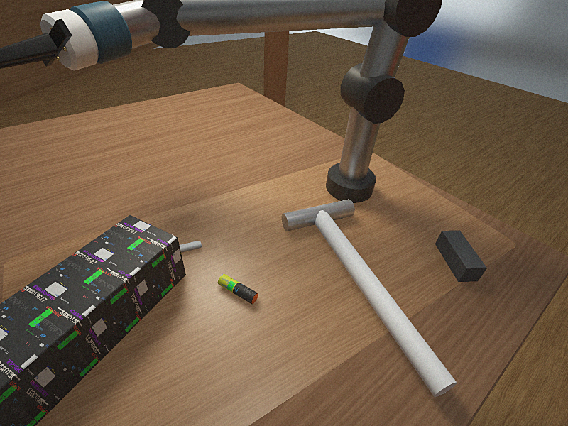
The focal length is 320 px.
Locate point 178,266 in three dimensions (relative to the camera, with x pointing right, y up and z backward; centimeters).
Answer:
(-12.4, -6.3, -37.2)

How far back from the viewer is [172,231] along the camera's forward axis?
1.483 ft

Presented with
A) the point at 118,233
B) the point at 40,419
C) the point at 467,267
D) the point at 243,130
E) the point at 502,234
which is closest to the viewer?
the point at 40,419

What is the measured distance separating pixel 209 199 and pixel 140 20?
25.3cm

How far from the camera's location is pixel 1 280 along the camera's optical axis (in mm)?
374

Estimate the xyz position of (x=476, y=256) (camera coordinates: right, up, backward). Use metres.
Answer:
(0.247, -0.056, -0.407)

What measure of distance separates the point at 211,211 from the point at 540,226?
2.071 m

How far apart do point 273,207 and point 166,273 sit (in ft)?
0.670

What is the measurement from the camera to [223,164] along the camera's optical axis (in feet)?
1.957

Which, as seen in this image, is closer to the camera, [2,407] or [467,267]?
[2,407]

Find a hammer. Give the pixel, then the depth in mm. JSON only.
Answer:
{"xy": [373, 291], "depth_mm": 362}

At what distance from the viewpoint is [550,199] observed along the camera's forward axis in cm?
202.8

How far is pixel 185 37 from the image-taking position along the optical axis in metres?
0.419

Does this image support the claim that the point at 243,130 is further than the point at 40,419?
Yes

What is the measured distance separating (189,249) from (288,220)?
14.0 cm

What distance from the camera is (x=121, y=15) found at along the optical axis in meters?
0.361

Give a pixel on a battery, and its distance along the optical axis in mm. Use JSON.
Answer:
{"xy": [238, 288], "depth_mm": 367}

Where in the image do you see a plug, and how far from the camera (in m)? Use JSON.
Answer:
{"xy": [190, 246], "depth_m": 0.421}

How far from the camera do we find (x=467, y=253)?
0.411m

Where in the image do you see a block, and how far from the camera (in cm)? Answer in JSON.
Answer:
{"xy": [460, 256], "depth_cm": 40.6}

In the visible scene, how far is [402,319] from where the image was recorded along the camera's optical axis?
0.334 metres
